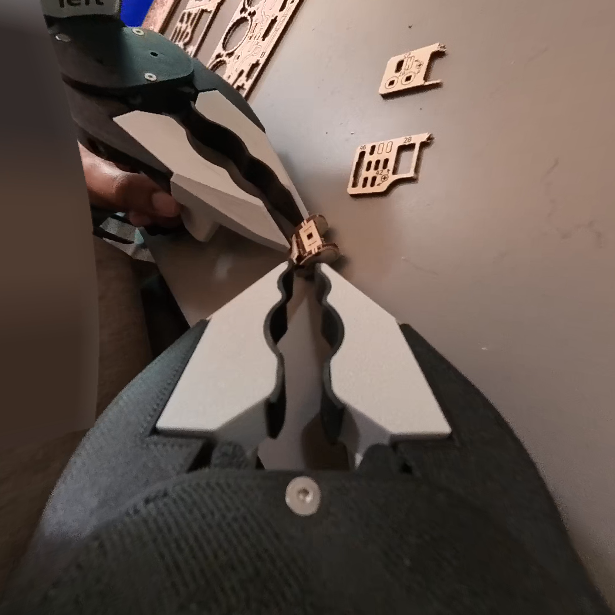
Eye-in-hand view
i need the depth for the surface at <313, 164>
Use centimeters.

17.6 cm, roughly.

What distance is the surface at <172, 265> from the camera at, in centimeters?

Roughly 24.4 cm from the viewpoint.

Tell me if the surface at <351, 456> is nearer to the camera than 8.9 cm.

No.

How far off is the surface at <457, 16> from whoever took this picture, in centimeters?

About 14.0 cm from the camera.

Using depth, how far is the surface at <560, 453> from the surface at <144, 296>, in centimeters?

It's about 26.1 cm.

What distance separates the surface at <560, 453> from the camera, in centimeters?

Maybe 9.5 cm.

